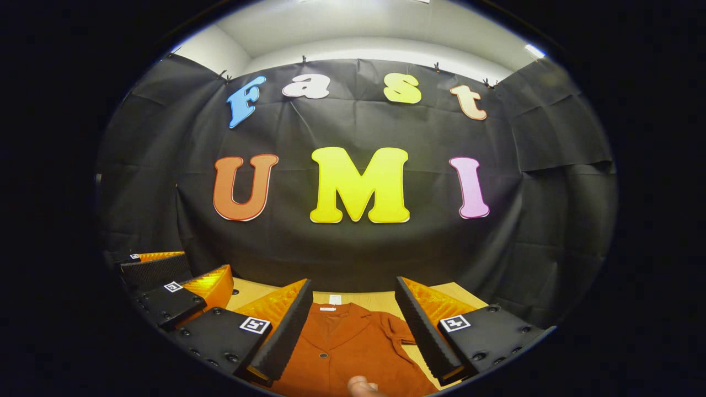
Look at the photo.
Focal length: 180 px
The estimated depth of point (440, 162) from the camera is 67.9 cm.
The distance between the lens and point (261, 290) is 60.1 cm.
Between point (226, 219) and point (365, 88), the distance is 92.9 cm.
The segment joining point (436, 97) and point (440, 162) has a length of 46.0 cm.
